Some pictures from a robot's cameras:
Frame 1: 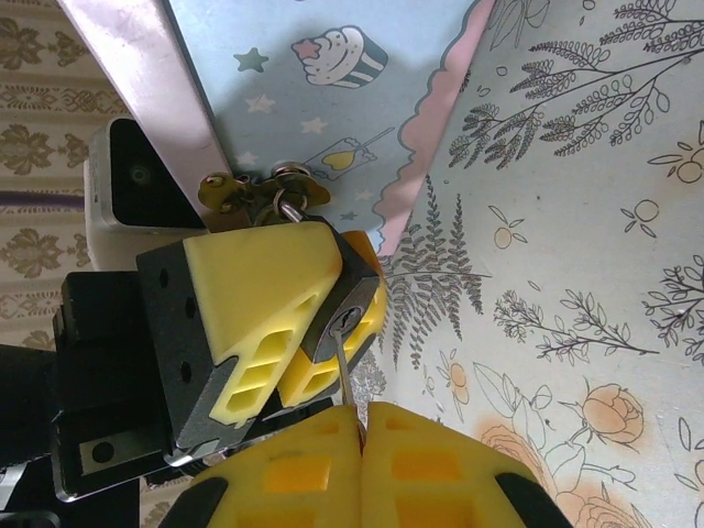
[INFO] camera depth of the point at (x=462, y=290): 7.1 in
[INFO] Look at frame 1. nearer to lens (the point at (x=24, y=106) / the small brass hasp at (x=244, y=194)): the small brass hasp at (x=244, y=194)
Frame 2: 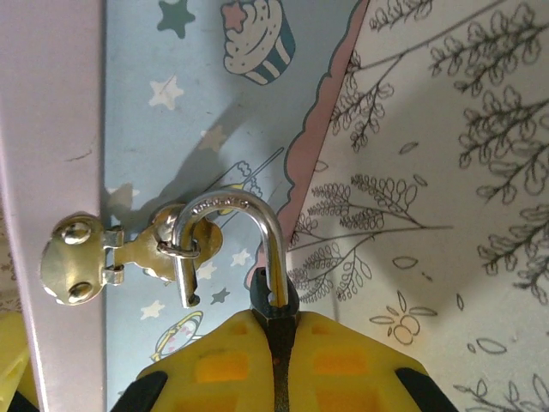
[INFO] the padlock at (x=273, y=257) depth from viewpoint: 3.5 in
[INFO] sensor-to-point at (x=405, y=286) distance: 3.2 in
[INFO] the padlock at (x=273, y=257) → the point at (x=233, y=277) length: 1.3 in
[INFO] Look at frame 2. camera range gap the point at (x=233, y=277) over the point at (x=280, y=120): 0.9 in
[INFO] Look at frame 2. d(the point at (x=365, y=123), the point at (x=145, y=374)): 3.0 in
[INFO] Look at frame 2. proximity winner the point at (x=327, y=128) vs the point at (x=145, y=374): the point at (x=145, y=374)
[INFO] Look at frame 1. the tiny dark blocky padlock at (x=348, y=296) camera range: 4.2 in
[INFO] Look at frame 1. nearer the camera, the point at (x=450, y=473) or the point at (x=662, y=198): the point at (x=450, y=473)
